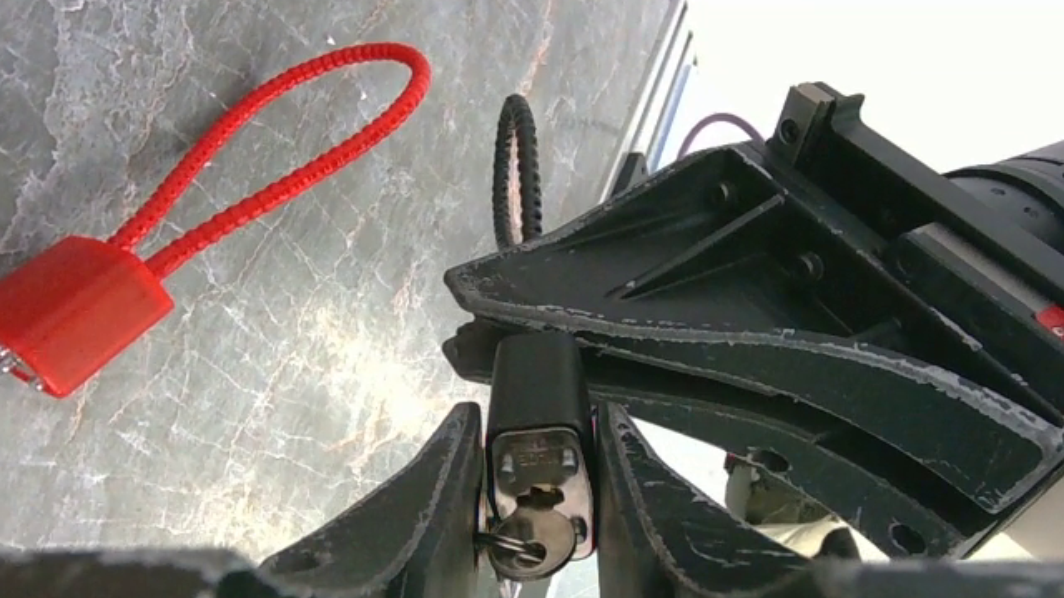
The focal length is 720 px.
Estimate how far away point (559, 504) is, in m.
0.121
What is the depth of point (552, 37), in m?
0.416
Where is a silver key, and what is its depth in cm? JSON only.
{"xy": [542, 527], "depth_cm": 12.0}
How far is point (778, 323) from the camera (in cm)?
16.1
